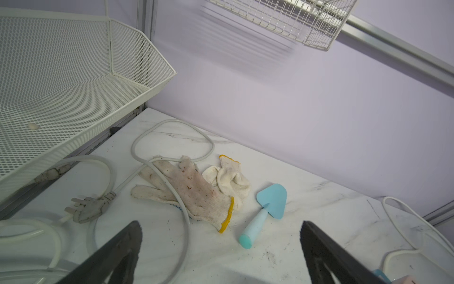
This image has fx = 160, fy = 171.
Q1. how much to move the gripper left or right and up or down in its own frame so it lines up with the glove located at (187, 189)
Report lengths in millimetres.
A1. Move the gripper 71 mm left and 145 mm down.

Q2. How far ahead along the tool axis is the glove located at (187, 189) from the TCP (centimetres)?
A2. About 19.1 cm.

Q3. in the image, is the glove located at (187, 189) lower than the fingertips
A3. No.

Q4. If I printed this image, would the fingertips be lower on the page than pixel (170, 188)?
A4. Yes.

